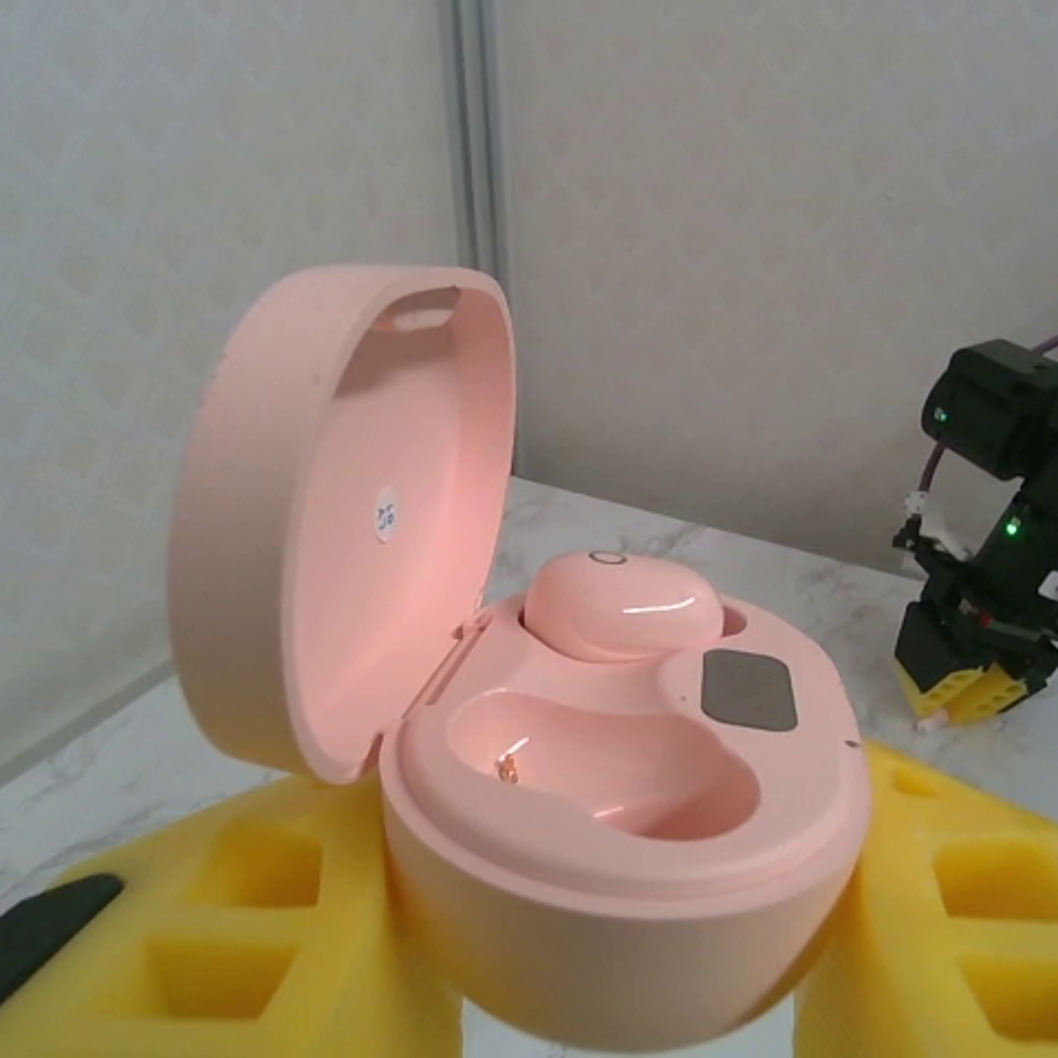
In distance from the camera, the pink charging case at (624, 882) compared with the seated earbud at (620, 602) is closer.
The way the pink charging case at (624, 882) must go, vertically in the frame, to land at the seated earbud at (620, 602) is up.
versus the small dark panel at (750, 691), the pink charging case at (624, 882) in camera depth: closer
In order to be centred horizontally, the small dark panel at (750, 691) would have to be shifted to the left.
